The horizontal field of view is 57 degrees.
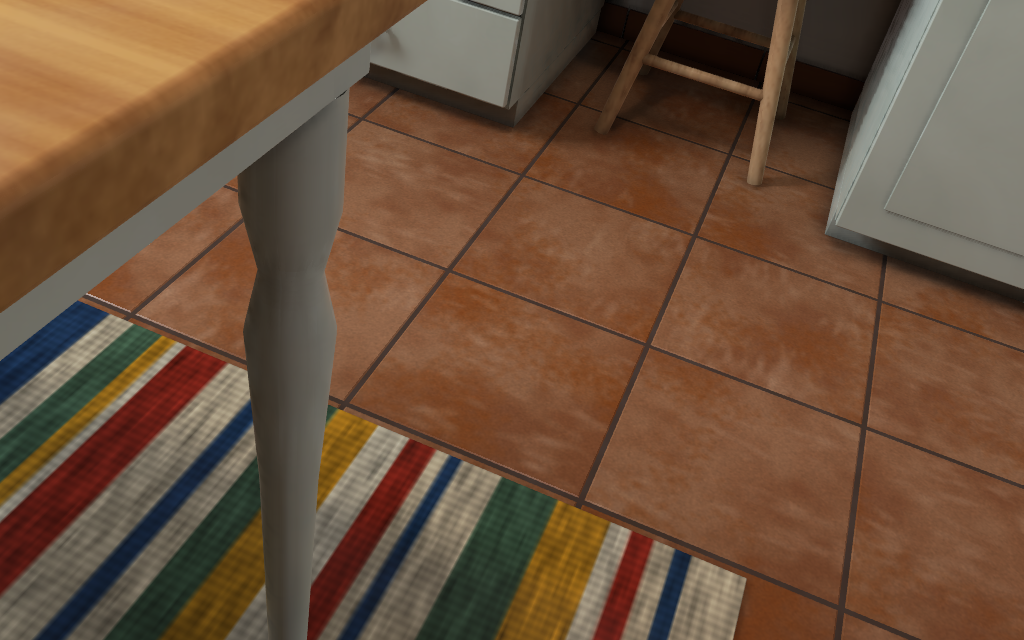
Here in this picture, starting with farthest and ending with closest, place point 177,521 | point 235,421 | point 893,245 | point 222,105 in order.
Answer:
point 893,245, point 235,421, point 177,521, point 222,105

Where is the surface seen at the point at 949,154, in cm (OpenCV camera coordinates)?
(66.8, -25.3, 142.9)

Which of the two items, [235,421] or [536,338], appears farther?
[536,338]

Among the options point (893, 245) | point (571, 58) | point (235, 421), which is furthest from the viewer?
point (571, 58)

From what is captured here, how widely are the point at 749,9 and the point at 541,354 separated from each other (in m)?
1.12

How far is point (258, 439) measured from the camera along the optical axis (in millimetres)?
658

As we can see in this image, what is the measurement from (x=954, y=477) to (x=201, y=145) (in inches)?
48.55

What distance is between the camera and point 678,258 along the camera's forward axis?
1533 millimetres

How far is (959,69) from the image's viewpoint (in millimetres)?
1354

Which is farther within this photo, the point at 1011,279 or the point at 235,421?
the point at 1011,279

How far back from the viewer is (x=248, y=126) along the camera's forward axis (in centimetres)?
27.4

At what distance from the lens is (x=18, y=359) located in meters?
1.14

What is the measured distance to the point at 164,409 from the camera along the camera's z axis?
111.7 cm

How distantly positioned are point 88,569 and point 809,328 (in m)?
1.05

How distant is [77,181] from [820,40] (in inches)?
80.01

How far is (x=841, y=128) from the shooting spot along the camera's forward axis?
1992 millimetres

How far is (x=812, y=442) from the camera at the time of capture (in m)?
1.26

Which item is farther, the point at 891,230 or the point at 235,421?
the point at 891,230

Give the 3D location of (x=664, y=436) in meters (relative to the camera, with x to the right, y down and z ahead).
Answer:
(0.199, 0.152, 1.223)

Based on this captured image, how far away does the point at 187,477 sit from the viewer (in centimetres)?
105.0

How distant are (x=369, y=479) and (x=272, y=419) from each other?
473 millimetres

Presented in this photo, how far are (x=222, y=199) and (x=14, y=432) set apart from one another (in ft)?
1.70

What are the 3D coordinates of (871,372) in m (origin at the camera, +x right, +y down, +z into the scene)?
(0.535, 0.078, 1.393)
